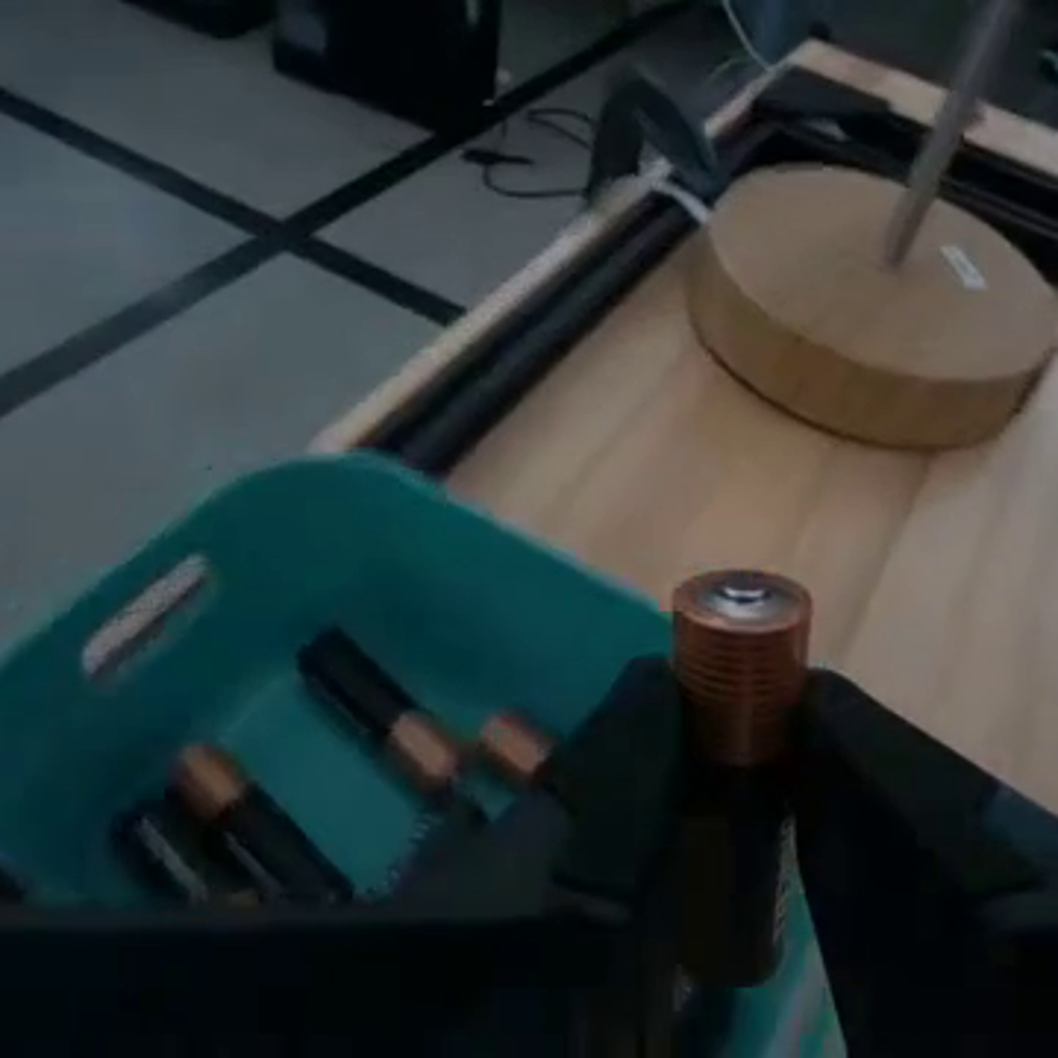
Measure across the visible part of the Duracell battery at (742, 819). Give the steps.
Real span ≈ 4.4 cm
Endpoints: (742, 571), (742, 985)
Span in the image = 985 - 571 = 414 px
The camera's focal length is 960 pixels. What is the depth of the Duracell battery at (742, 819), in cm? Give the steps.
Depth = focal length × real span / span in the image = 960 × 4.4 / 414 = 10.2 cm
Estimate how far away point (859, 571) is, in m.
0.296
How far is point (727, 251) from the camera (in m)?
0.346
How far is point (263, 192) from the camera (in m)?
1.801
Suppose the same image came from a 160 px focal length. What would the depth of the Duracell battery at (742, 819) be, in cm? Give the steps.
Depth = focal length × real span / span in the image = 160 × 4.4 / 414 = 1.7 cm
